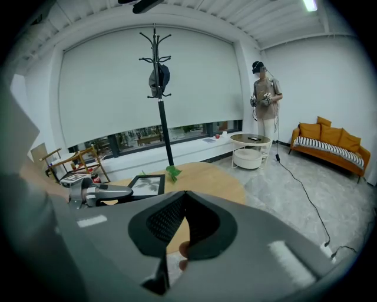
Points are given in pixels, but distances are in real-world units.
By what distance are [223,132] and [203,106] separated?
1.935 feet

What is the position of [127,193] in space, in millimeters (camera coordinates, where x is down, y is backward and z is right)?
(105, -167, -138)

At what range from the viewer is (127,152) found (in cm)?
125.5

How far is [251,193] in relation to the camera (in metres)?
0.766

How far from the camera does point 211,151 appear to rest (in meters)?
1.434

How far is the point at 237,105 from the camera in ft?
5.298

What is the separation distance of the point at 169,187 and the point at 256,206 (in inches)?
32.78

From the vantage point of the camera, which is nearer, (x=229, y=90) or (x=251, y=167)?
(x=251, y=167)

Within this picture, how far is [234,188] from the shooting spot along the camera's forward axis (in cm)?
37.7

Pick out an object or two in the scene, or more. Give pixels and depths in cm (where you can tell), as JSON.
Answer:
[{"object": "person", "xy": [262, 97]}, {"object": "coat stand", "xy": [157, 77], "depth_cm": 64.3}]

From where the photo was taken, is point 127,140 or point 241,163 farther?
point 127,140

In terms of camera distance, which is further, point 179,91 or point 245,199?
point 179,91

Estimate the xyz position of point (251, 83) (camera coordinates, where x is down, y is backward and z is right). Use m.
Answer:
(-1.333, -1.371, 1.335)

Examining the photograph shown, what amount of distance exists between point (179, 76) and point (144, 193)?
1.513 m

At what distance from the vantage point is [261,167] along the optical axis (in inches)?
44.14

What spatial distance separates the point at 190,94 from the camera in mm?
1256

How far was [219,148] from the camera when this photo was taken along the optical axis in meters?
1.483

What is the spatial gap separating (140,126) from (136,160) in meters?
0.473
